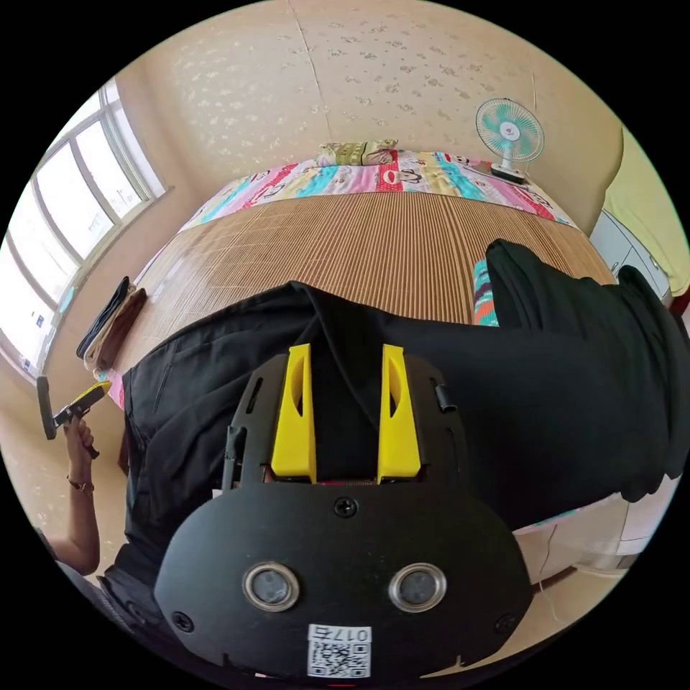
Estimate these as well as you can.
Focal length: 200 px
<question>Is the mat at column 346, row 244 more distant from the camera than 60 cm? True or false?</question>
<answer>False.</answer>
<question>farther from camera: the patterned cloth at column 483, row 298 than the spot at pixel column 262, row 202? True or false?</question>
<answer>False.</answer>
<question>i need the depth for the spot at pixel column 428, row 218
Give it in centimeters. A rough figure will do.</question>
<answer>Close to 42 cm.</answer>
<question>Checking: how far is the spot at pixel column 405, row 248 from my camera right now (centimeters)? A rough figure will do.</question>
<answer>38 cm or so.</answer>
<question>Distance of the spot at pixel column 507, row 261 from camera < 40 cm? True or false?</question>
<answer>True.</answer>
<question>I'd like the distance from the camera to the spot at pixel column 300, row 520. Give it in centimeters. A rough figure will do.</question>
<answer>4 cm from the camera.</answer>
